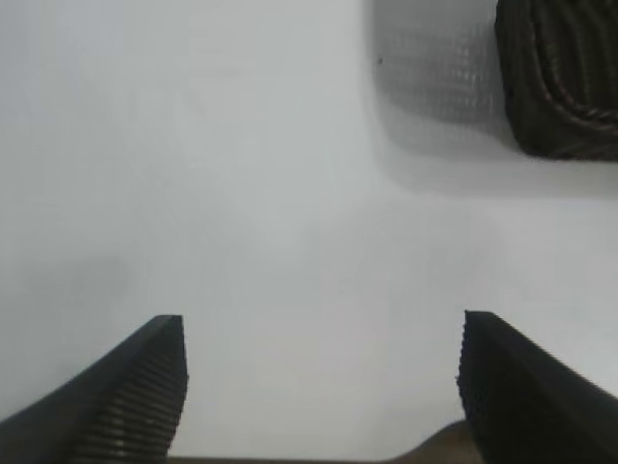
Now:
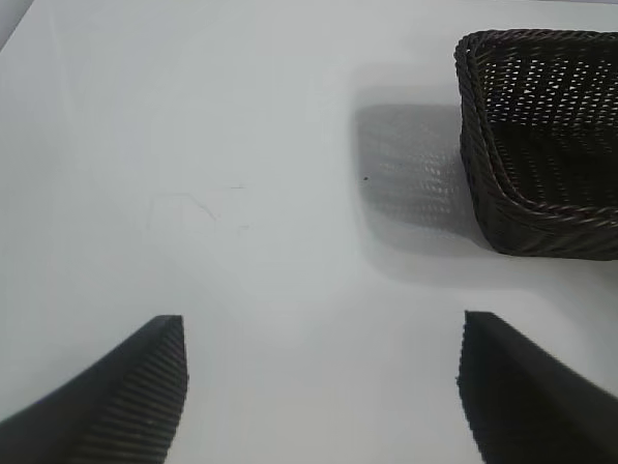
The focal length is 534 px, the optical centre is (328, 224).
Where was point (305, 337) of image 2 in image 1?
[308, 250]
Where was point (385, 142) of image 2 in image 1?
[405, 13]
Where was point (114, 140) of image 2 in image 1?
[83, 8]
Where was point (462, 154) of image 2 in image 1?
[496, 29]
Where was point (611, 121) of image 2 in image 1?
out of view
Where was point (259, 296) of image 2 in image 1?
[257, 204]
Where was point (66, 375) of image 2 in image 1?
[50, 290]
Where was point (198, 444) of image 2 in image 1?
[195, 365]
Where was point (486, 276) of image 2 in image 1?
[511, 182]
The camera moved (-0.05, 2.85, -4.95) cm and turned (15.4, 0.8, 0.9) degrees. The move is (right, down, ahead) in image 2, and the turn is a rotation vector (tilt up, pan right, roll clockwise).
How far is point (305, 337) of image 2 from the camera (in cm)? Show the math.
In image 1: (308, 250)
Lens distortion: small
Without the rotation = (308, 250) rotated by (-15.4, -0.8, -0.9) degrees = (301, 400)
Parallax in y = 400 - 337 = 63 px
Pixels from centre = 400 - 224 = 176 px
Depth = (focal length × move down - pixels from centre × move ahead) / parallax = (534 × 2.85 - 176 × (-4.95)) / 63 = (1521.9 - (-871.2)) / 63 = 2393.1 / 63 = 38.0 cm
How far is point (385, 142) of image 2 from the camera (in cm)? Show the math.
In image 1: (405, 13)
Lens distortion: small
Without the rotation = (405, 13) rotated by (-15.4, -0.8, -0.9) degrees = (391, 166)
Parallax in y = 166 - 142 = 24 px
Pixels from centre = 166 - 224 = -58 px
Depth = (focal length × move down - pixels from centre × move ahead) / parallax = (534 × 2.85 - (-58) × (-4.95)) / 24 = (1521.9 - 287.1) / 24 = 1234.8 / 24 = 51.4 cm
